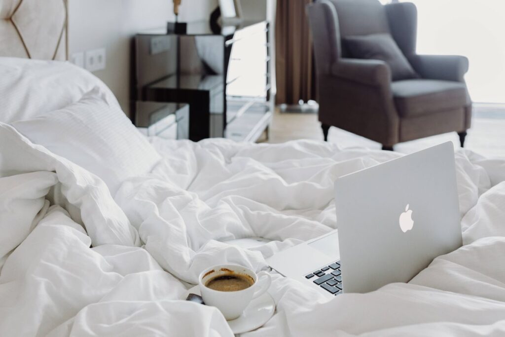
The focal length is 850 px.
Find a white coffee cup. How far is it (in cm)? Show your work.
Position in the image: (235, 297)
Opposite edges: (200, 292), (270, 285)
Size in the image = sqrt((270 - 200)^2 + (292 - 285)^2) = 70 px
True size ≈ 11.4 cm
Depth = focal length * true size / size in the image = 850 * 11.4 / 70 = 138.4 cm
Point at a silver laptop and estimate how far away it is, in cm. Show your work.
Position in the image: (382, 225)
Opposite edges: (302, 281), (455, 175)
Size in the image = sqrt((455 - 302)^2 + (281 - 175)^2) = 186 px
True size ≈ 32.1 cm
Depth = focal length * true size / size in the image = 850 * 32.1 / 186 = 146.7 cm
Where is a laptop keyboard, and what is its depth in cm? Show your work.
Position in the image: (328, 278)
Opposite edges: (306, 275), (341, 281)
Size in the image = sqrt((341 - 306)^2 + (281 - 275)^2) = 36 px
True size ≈ 6.6 cm
Depth = focal length * true size / size in the image = 850 * 6.6 / 36 = 155.8 cm
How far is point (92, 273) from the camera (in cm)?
143.8
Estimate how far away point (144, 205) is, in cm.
170.9
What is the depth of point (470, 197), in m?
1.893
